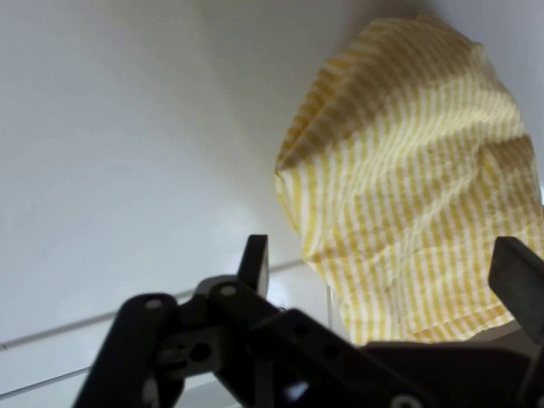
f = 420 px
How far away from the viewer does the surface at (x=96, y=233) sit? (in cm) 26.7
How far away from the viewer does the surface at (x=41, y=214) sit? (in cm) 25.3
How far away from the viewer does the surface at (x=170, y=347) sit? (in cm) 10.5
